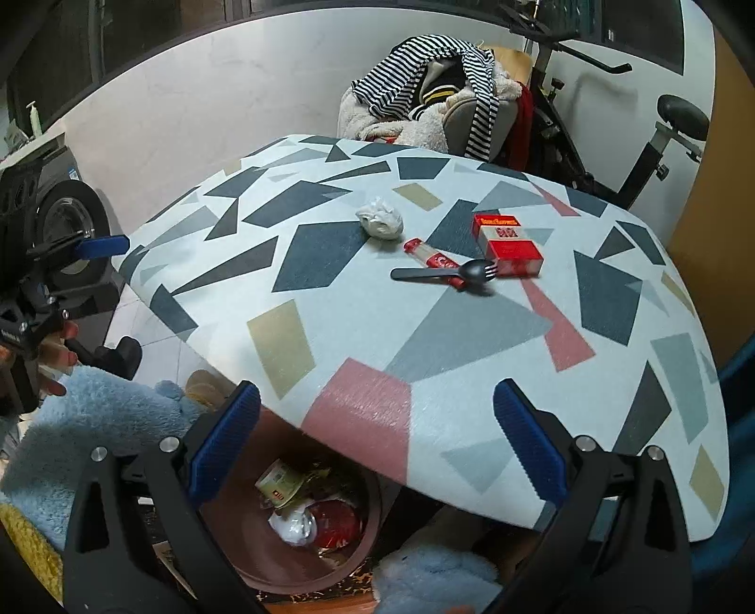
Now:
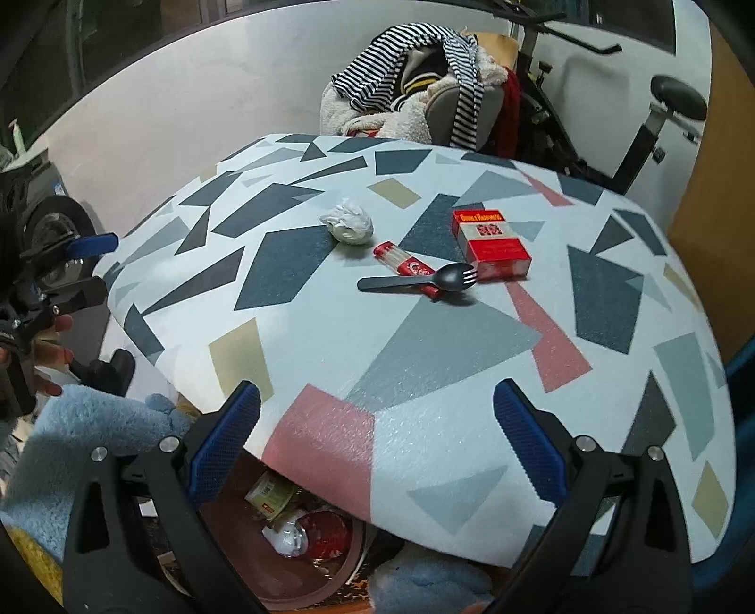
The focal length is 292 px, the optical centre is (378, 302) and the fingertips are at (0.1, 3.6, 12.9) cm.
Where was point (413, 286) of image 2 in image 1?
[441, 277]
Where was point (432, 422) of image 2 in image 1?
[461, 392]
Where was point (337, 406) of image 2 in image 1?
[377, 377]
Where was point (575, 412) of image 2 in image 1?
[581, 391]
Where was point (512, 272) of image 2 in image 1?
[526, 270]
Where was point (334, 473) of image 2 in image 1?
[373, 437]
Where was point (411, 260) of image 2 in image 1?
[438, 255]
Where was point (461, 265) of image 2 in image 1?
[483, 261]
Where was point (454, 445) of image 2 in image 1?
[481, 412]
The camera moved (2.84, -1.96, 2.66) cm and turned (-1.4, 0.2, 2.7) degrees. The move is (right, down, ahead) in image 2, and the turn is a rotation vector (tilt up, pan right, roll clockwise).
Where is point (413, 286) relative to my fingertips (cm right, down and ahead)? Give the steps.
In image 1: (441, 277)
Lens distortion: small
With the camera's turn undone = (441, 277) rotated by (1.4, -0.2, -2.7) degrees = (439, 267)
Disparity in x = 439 - 413 = 26 px
Pixels from centre = 439 - 378 = 61 px
Depth = (focal length · move right - pixels from centre · move ahead) / disparity = (292 · 2.84 - 61 · 2.66) / 26 = (829.28 - 162.26) / 26 = 667.02 / 26 = 25.7 cm
Right of the camera = (x - centre x) · depth / focal length = (413 - 378) · 25.7 / 292 = 3.1 cm
Down from the camera = (y - centre y) · depth / focal length = (286 - 302) · 25.7 / 292 = -1.4 cm
From the fingertips = (right, down, depth) - fingertips = (3.1, -1.4, 25.7) - (0.1, 3.6, 12.9) = (3.0, -5.0, 12.8) cm
Between the fingers? no
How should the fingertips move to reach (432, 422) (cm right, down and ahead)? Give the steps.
In image 1: (461, 392)
Lens distortion: small
With the camera's turn undone = (461, 392) rotated by (1.4, -0.2, -2.7) degrees = (463, 380)
Disparity in y = 380 - 422 = -42 px
Pixels from centre = 380 - 302 = 78 px
Depth = (focal length · move down - pixels from centre · move ahead) / disparity = (292 · (-1.96) - 78 · 2.66) / (-42) = (-572.32 - 207.48) / (-42) = -779.8 / (-42) = 18.6 cm
Right of the camera ≈ 3.7 cm
Down from the camera ≈ 8.2 cm
From the fingertips = (right, down, depth) - fingertips = (3.7, 8.2, 18.6) - (0.1, 3.6, 12.9) = (3.6, 4.6, 5.7) cm
Between the fingers? no
